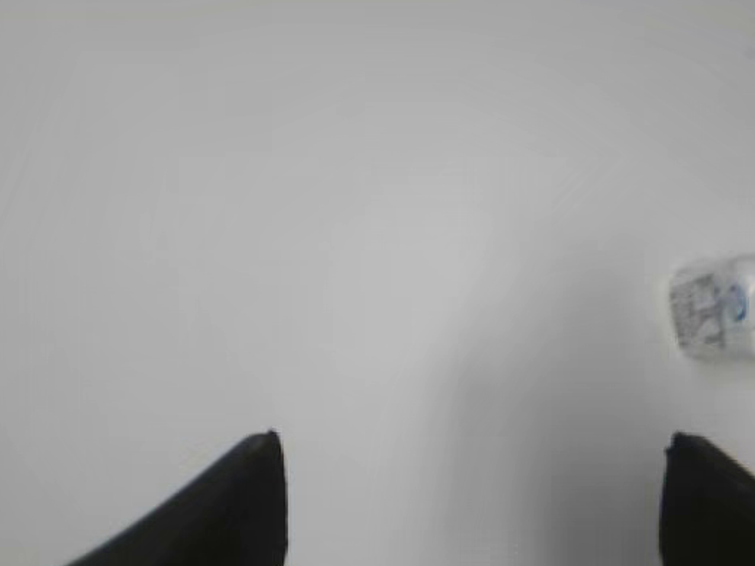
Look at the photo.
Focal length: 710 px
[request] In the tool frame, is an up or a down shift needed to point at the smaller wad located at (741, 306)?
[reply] down
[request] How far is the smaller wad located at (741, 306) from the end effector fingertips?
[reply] 188 millimeters
